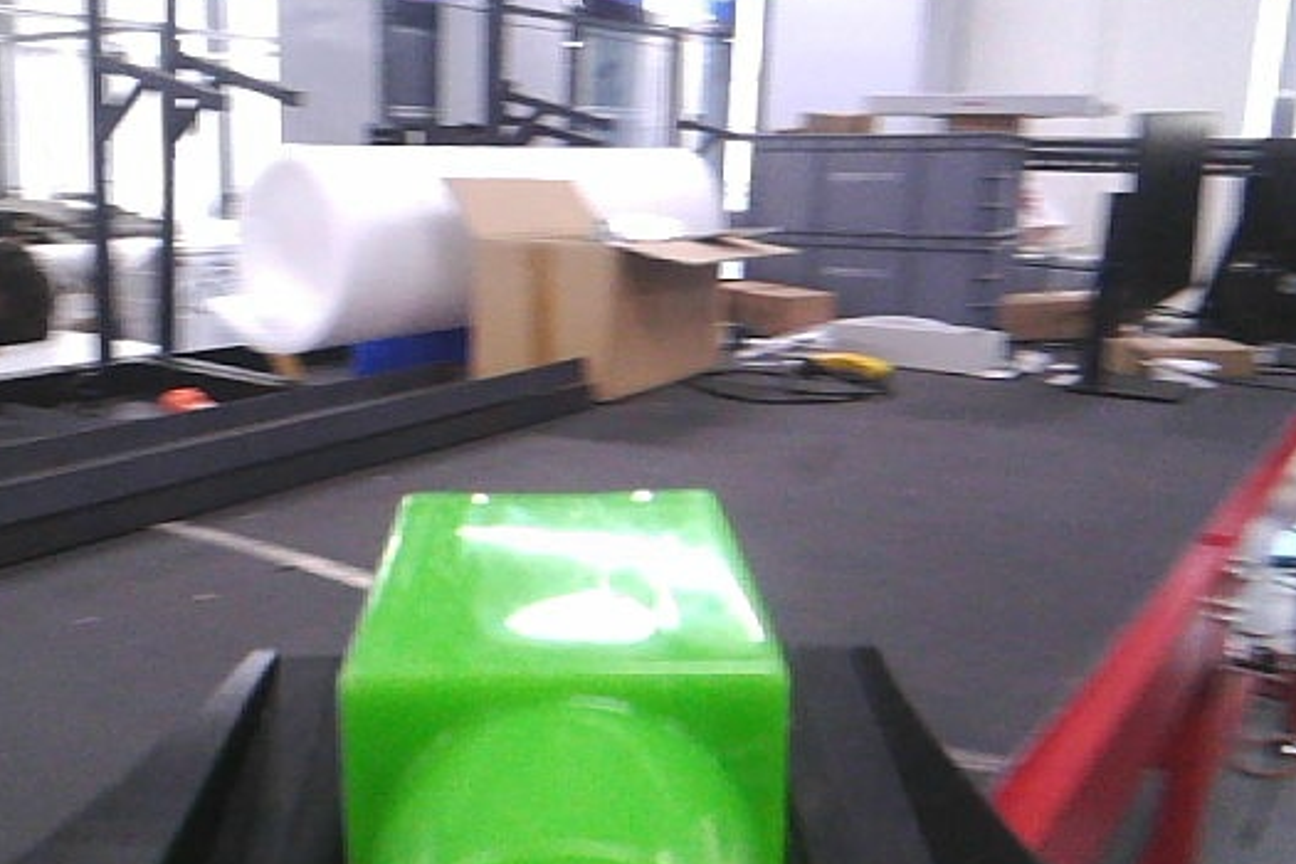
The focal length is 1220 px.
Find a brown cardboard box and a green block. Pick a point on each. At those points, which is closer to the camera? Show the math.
Brown cardboard box: pixel (561, 290), depth ~ 192.4 cm
Green block: pixel (566, 682), depth ~ 9.5 cm
Compare the depths: 9.5 < 192.4
Answer: green block
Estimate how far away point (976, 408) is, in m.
1.84
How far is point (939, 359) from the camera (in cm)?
216.6
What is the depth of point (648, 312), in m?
1.99
